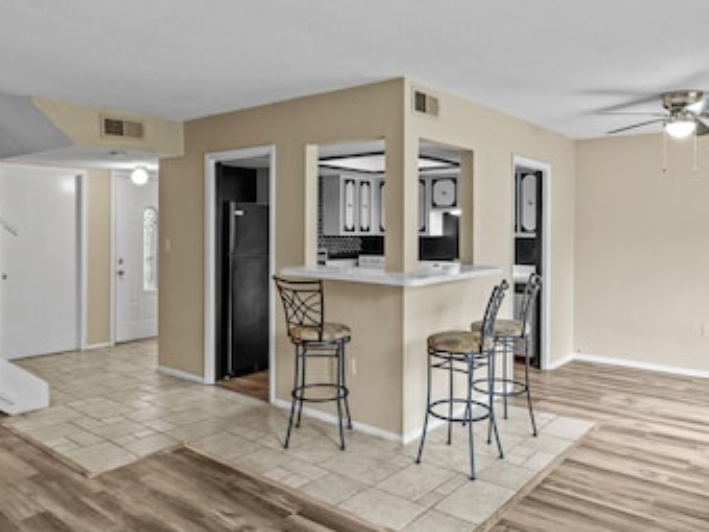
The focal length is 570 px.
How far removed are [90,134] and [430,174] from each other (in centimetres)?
414

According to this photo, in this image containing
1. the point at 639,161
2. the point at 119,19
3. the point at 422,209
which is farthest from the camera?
the point at 422,209

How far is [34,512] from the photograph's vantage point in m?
3.12

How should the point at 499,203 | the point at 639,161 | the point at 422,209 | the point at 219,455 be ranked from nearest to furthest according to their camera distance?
the point at 219,455, the point at 499,203, the point at 639,161, the point at 422,209

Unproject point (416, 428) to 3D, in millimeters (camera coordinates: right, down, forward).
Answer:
(444, 1114, 4044)

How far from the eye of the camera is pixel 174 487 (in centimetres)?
337

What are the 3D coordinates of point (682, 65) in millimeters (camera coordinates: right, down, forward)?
(2031, -1238, 3338)

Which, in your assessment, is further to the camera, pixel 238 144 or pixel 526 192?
pixel 526 192

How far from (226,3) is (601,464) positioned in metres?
3.36

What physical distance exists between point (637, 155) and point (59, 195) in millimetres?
6296

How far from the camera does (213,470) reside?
3.59 metres

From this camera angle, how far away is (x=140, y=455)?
3.82 meters

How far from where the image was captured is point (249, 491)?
10.8 feet

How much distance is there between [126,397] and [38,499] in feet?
6.07

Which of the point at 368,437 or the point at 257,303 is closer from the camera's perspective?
the point at 368,437

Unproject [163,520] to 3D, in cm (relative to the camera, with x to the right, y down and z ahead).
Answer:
(-93, 125, 301)

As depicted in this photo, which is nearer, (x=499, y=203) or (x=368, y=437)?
(x=368, y=437)

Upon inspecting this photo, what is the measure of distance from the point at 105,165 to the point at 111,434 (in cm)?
357

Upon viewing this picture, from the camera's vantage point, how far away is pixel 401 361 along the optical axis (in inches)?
153

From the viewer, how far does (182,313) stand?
5661mm

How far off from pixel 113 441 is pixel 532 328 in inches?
158

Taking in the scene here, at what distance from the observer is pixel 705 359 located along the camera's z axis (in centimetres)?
548

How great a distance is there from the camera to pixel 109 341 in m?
7.19
